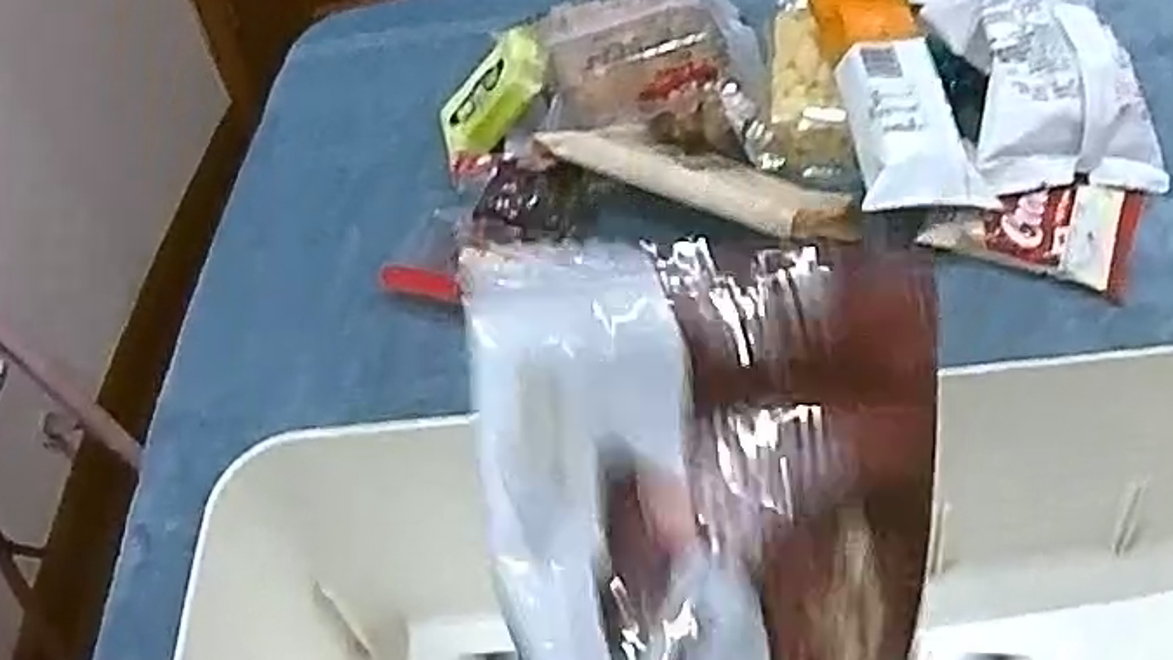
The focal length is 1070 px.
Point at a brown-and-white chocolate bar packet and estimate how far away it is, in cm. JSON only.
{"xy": [702, 431], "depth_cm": 11.2}
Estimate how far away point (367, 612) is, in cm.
29.5
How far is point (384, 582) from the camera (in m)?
0.291
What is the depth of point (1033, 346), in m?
0.368
